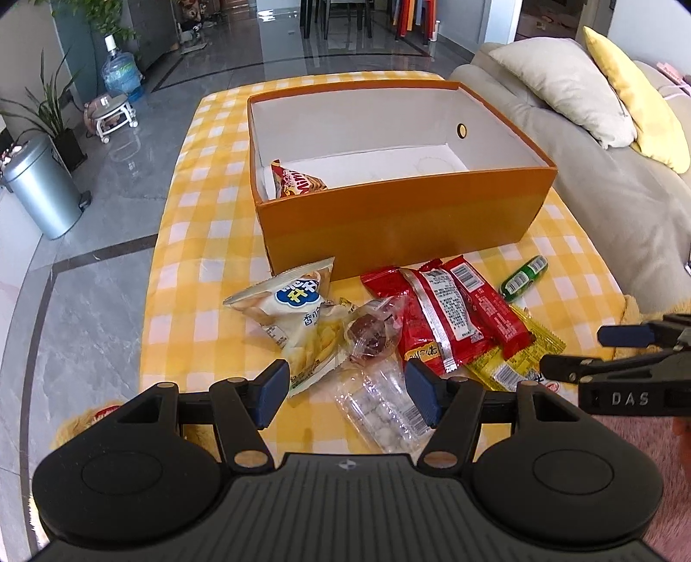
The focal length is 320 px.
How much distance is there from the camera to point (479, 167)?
0.40 m

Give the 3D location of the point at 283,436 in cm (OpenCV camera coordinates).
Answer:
(-5.1, 11.9, 23.7)

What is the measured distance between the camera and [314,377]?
0.819ft

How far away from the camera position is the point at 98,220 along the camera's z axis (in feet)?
3.12

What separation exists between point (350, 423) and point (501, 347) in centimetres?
14.4

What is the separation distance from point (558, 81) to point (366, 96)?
1.908 ft

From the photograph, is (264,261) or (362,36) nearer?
(264,261)

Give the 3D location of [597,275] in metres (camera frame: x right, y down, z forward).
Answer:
(0.328, -0.017, 0.328)

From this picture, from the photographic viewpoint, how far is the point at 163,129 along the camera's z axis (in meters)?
1.31

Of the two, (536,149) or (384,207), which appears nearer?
(384,207)

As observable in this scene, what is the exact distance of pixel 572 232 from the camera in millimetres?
364

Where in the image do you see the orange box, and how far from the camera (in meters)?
(402,225), 0.275 meters

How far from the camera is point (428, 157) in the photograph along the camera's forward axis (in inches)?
17.22

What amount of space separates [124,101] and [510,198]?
1.98m

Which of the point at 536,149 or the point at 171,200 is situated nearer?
the point at 536,149

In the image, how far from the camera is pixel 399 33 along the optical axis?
2.08 metres

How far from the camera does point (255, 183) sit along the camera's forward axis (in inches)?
9.18

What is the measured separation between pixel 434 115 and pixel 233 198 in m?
0.30
